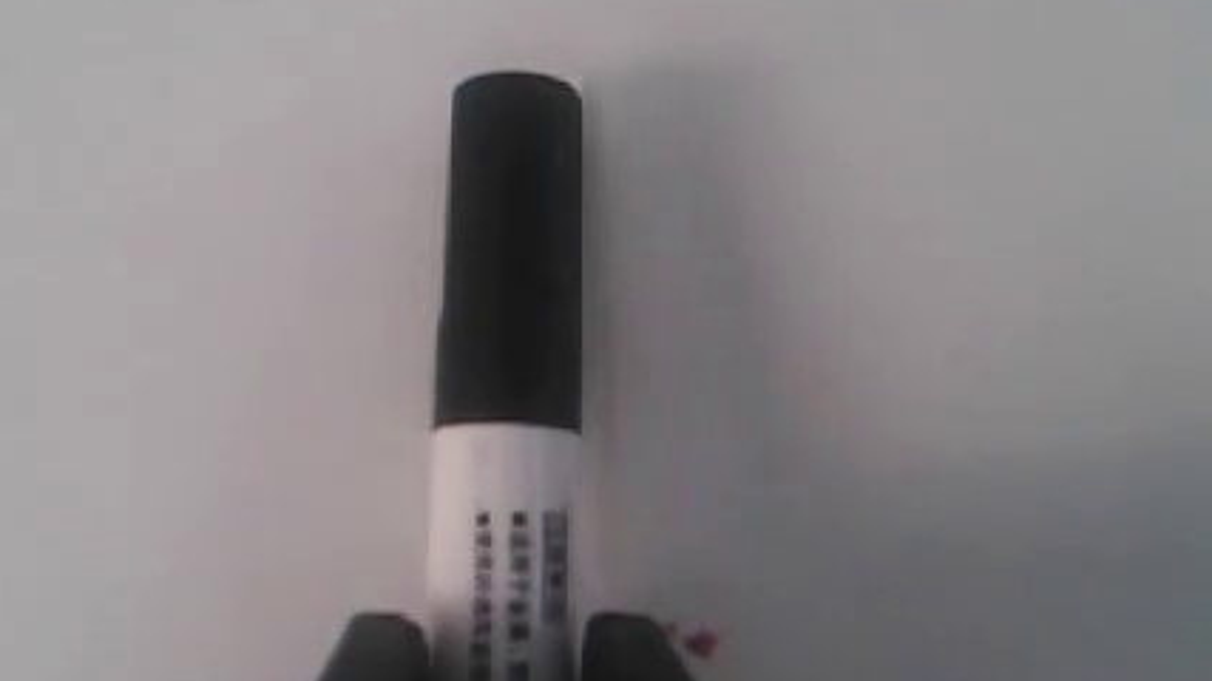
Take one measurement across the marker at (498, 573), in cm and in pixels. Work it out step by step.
Real span ≈ 1.1 cm
Endpoints: (430, 572), (569, 576)
Span in pixels = √((569 - 430)² + (576 - 572)²) = 139 px
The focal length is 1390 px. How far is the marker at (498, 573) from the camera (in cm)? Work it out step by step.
Distance = focal length × real span / span in pixels = 1390 × 1.1 / 139 = 11.0 cm
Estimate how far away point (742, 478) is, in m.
0.151
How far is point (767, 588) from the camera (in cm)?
14.9
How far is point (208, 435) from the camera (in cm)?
14.9
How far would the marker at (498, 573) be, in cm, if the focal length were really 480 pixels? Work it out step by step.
Distance = focal length × real span / span in pixels = 480 × 1.1 / 139 = 3.8 cm
